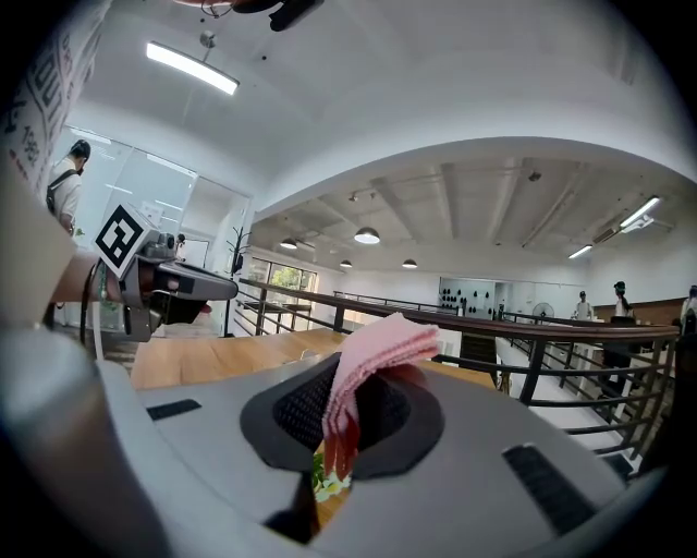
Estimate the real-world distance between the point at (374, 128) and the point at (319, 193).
About 88.1 centimetres

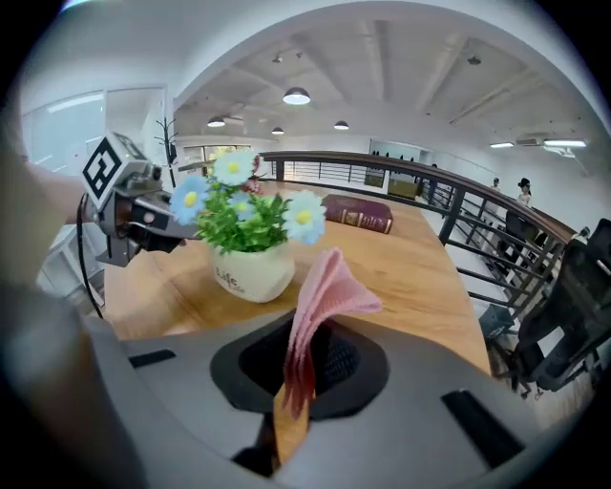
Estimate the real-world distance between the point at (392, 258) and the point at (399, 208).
About 44.7 centimetres

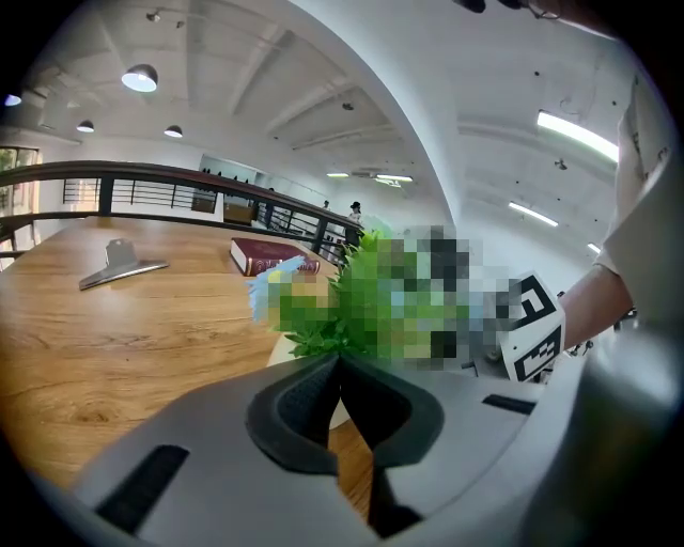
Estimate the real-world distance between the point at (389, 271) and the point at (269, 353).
About 17.2 centimetres

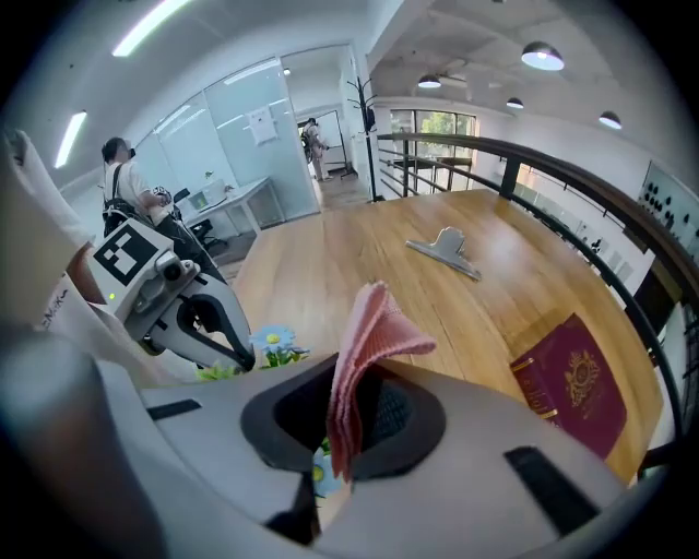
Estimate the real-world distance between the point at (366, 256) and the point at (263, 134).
About 249.3 centimetres

